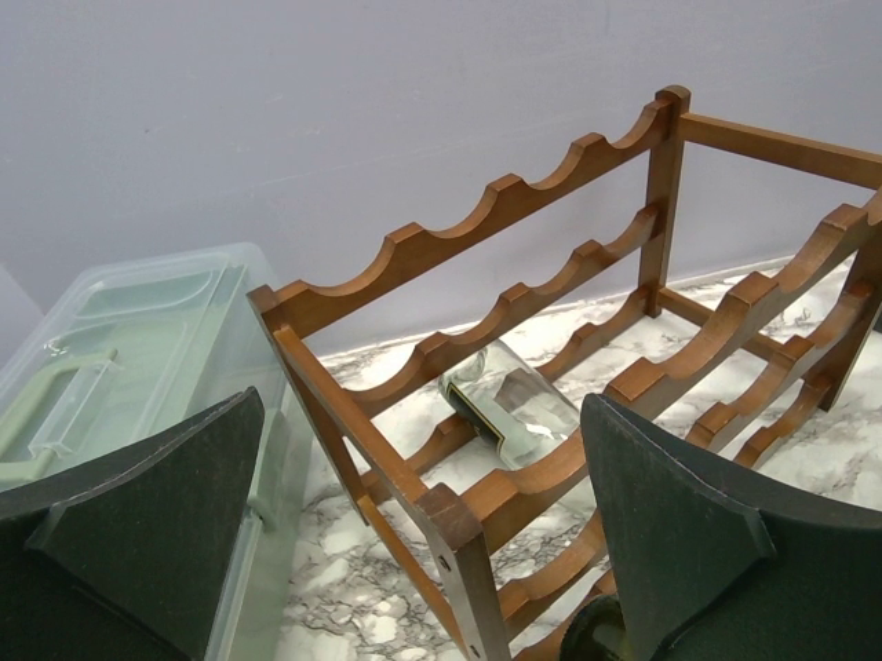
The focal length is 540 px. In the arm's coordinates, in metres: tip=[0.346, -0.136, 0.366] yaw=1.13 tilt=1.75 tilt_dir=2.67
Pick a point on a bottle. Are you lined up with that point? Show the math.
Bottle: pixel (513, 406)
Going straight down, the gripper lands at: (460, 565)
Offset right in the picture ≈ 0.034 m
Offset up in the picture ≈ 0.240 m
Picture right, in the arm's axes = (cos(yaw), sin(yaw)) = (cos(1.13), sin(1.13)) = (0.427, 0.904)
Picture up, in the arm's axes = (-sin(yaw), cos(yaw)) = (-0.904, 0.427)
Move = offset right · picture right + offset up · picture up = 0.034 · (0.427, 0.904) + 0.240 · (-0.904, 0.427) = (-0.202, 0.133) m
Goal = tip + move = (0.346, -0.136) + (-0.202, 0.133) = (0.144, -0.003) m
Distance to move = √((-0.202)² + 0.133²) = 0.242 m
Lined up (within 0.02 m)? 0.242 ≥ 0.02, so no
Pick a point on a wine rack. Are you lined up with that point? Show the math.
Wine rack: pixel (466, 526)
Going straight down, the gripper lands at: (460, 565)
Offset right in the picture ≈ 0.004 m
Offset up in the picture ≈ 0.011 m
Picture right, in the arm's axes = (cos(yaw), sin(yaw)) = (cos(1.13), sin(1.13)) = (0.427, 0.904)
Picture up, in the arm's axes = (-sin(yaw), cos(yaw)) = (-0.904, 0.427)
Move = offset right · picture right + offset up · picture up = 0.004 · (0.427, 0.904) + 0.011 · (-0.904, 0.427) = (-0.008, 0.008) m
Goal = tip + move = (0.346, -0.136) + (-0.008, 0.008) = (0.338, -0.128) m
Distance to move = √((-0.008)² + 0.008²) = 0.011 m
Lined up (within 0.02 m)? 0.011 < 0.02, so yes
